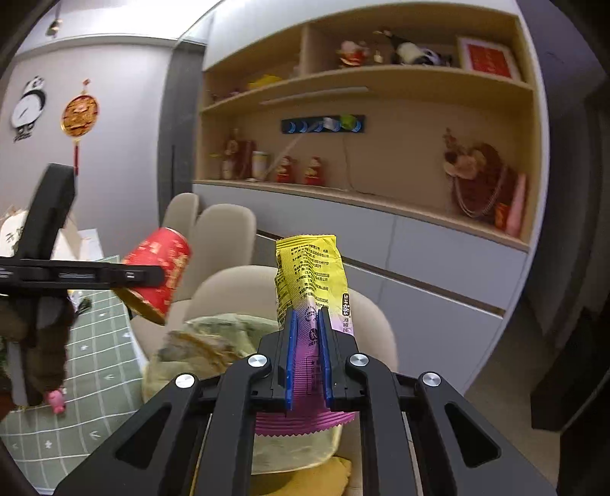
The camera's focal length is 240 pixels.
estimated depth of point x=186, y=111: 1.308 metres.
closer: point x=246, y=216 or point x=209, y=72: Point x=246, y=216.
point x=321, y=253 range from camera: 0.155 metres.
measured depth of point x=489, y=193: 0.639 metres.
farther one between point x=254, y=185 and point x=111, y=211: Point x=111, y=211.
